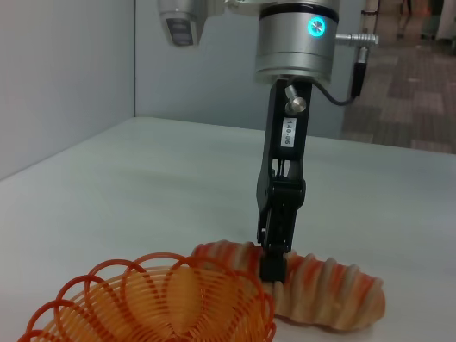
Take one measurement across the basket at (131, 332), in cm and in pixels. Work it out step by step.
Actual span ≈ 13.9 cm
Endpoints: (26, 332), (274, 332)
Span in the image = 274 − 26 = 248 px
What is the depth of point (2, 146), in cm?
61.1
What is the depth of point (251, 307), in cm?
34.6
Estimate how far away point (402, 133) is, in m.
2.707
